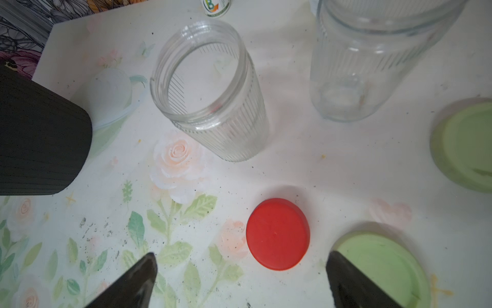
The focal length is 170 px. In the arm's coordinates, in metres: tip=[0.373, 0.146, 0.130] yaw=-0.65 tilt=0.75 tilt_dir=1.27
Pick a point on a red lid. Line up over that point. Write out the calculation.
Red lid: at (278, 234)
Spot straight below the gripper: (270, 232)
Offset right in the image ≈ 0.009 m
Offset up in the image ≈ -0.001 m
Image right, in the arm's axes = (cos(yaw), sin(yaw)) = (cos(-0.65), sin(-0.65)) = (0.796, -0.605)
Image up, in the arm's axes = (-sin(yaw), cos(yaw)) = (0.605, 0.796)
Move = offset right * image right + offset up * image up = 0.009 * (0.796, -0.605) + (-0.001) * (0.605, 0.796) = (0.007, -0.006) m
New position = tip + move = (0.373, 0.146) + (0.007, -0.006) = (0.380, 0.140) m
Distance to move = sqrt(0.007^2 + (-0.006)^2) = 0.009 m
Lined up before moving (within 0.02 m)? 0.009 < 0.02, so yes
